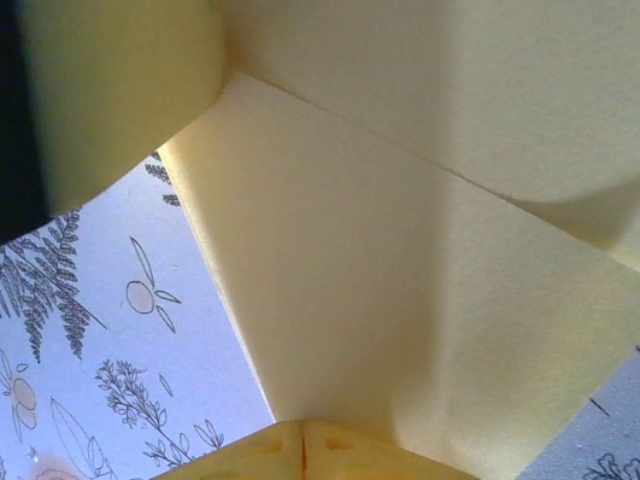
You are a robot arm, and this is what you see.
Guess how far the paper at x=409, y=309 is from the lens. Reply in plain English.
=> The depth of the paper at x=409, y=309 is 0.077 m.
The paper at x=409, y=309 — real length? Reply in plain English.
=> The longest side of the paper at x=409, y=309 is approximately 0.075 m.
